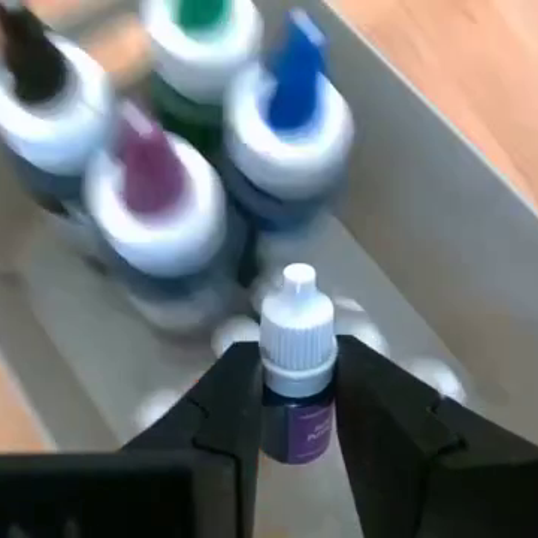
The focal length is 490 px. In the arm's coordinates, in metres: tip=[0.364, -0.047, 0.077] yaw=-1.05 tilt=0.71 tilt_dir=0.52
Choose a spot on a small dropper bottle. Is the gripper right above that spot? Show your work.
Small dropper bottle: at (295, 372)
Going straight down, the gripper lands at: (295, 353)
Gap right in the picture ≈ -0.002 m
Gap up in the picture ≈ -0.006 m
Picture right, in the arm's axes = (cos(yaw), sin(yaw)) = (cos(-1.05), sin(-1.05)) = (0.498, -0.867)
Picture up, in the arm's axes = (-sin(yaw), cos(yaw)) = (0.867, 0.498)
Move = gap right × picture right + gap up × picture up = -0.002 × (0.498, -0.867) + (-0.006) × (0.867, 0.498) = (-0.006, -0.001) m
Target = tip + move = (0.364, -0.047) + (-0.006, -0.001) = (0.358, -0.048) m
Distance to move = √((-0.006)² + (-0.001)²) = 0.006 m
Lined up (within 0.02 m)? 0.006 < 0.02, so yes
